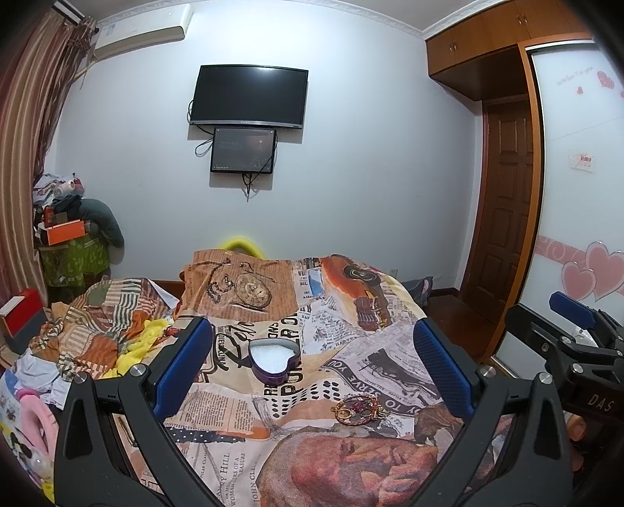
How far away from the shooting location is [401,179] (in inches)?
67.35

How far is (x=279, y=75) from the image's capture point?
123.9cm

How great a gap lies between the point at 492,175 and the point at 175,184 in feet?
8.387

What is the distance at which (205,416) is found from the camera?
0.266m

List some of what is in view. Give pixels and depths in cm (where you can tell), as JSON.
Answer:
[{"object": "yellow cloth", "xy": [135, 353], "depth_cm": 39.3}, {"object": "purple heart-shaped box", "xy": [273, 360], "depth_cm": 40.7}, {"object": "red box", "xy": [19, 316]}, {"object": "printed bedspread", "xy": [351, 343], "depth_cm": 45.6}, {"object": "cluttered green bin", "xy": [74, 254]}, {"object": "wooden door", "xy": [507, 218], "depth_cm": 152.2}]

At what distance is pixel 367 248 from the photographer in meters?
1.811

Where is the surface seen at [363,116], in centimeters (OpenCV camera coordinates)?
(36.5, -96.8, 150.4)

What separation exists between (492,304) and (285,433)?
2.150 metres

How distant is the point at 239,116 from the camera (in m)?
1.268

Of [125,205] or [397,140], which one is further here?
[397,140]

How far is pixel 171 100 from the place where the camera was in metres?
1.164

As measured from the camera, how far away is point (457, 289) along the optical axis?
6.991 feet

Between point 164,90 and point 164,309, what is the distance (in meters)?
1.419

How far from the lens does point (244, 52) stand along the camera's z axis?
3.862ft

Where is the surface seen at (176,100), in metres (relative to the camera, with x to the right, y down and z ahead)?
(-0.911, -1.006, 1.174)

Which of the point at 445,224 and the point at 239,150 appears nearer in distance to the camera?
the point at 239,150

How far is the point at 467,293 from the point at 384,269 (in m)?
0.959
